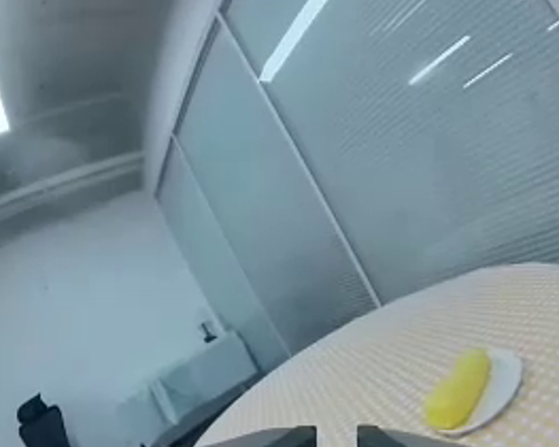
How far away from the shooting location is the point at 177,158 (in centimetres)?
257.4

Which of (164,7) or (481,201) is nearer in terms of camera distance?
(481,201)

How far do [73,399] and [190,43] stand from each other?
9.740 ft

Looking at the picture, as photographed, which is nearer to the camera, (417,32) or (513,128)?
(513,128)

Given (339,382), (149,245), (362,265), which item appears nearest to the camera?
(339,382)

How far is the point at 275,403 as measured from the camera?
758 millimetres

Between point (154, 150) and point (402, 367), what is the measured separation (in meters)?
2.821

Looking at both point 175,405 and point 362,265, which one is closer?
point 362,265

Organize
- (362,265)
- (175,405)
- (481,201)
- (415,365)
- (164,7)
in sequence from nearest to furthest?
1. (415,365)
2. (481,201)
3. (362,265)
4. (164,7)
5. (175,405)

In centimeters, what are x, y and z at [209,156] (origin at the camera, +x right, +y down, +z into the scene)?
(-46.5, -44.5, 215.1)

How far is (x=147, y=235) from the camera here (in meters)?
3.258

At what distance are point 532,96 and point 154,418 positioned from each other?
2.977 meters

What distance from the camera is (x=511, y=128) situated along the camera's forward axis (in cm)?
75.6

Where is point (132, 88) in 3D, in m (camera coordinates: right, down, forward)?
(-1.335, -1.233, 2.809)

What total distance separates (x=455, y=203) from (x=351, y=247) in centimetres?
53.8

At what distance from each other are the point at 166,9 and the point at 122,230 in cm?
207.0

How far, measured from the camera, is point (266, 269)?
2.030 m

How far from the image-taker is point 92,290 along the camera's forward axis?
113.04 inches

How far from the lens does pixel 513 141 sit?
0.761 meters

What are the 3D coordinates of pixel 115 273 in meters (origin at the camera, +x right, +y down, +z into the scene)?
(-1.605, 0.451, 3.012)

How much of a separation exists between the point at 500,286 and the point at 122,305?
3126mm

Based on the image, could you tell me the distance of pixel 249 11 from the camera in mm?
1442

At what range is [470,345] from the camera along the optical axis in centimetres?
48.1
